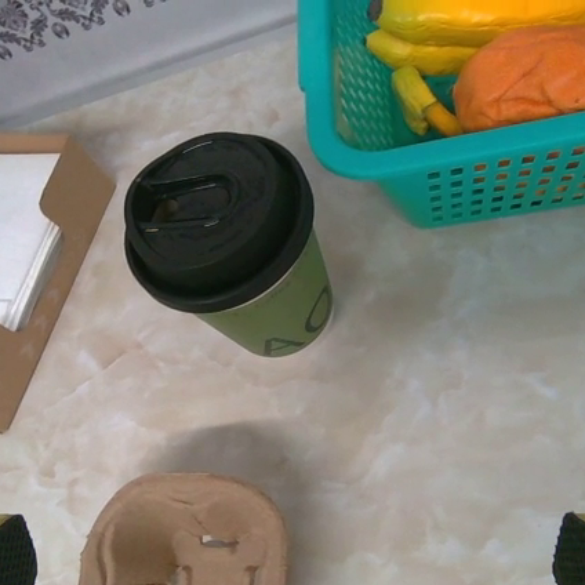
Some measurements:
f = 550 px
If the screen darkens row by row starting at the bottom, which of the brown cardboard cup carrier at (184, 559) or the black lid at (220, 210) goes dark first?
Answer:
the brown cardboard cup carrier
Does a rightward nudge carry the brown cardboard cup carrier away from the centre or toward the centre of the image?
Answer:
toward the centre
